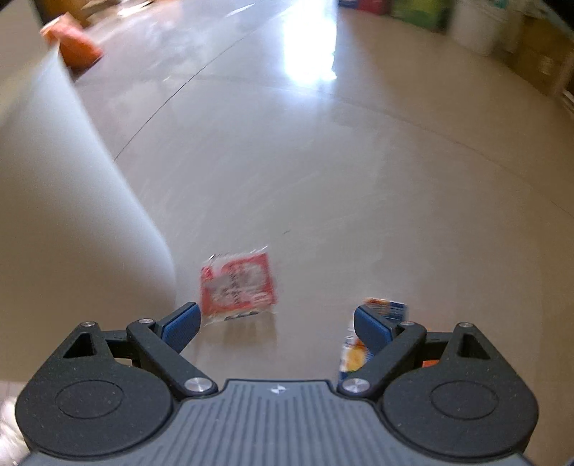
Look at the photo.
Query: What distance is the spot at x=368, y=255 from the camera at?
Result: 272 millimetres
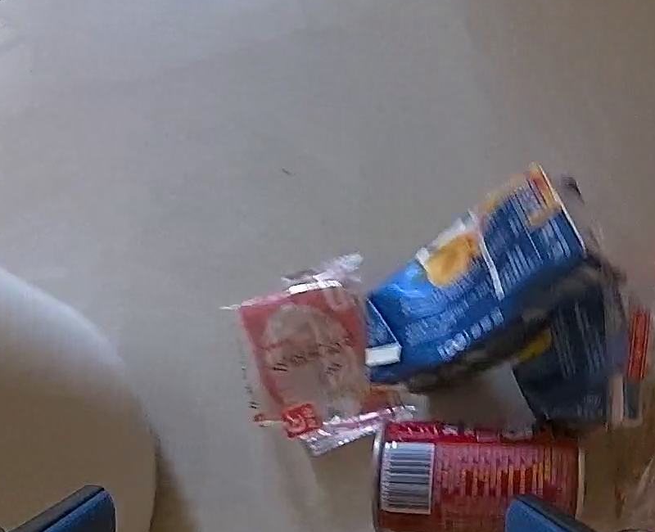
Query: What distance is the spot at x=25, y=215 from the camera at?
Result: 432 millimetres
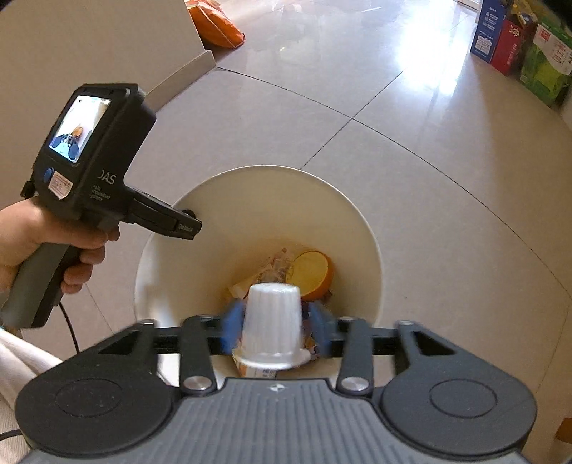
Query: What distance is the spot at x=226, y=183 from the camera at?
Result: 275 millimetres
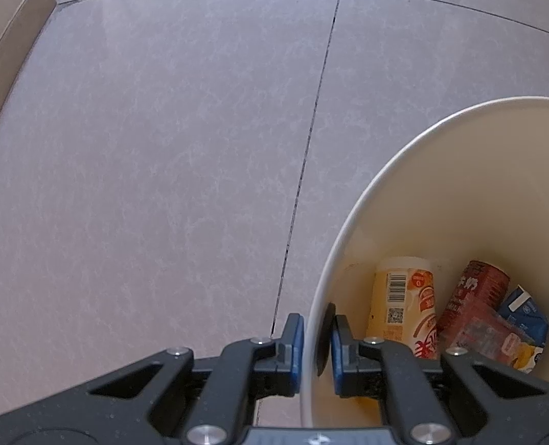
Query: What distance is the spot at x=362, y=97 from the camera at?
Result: 438 millimetres
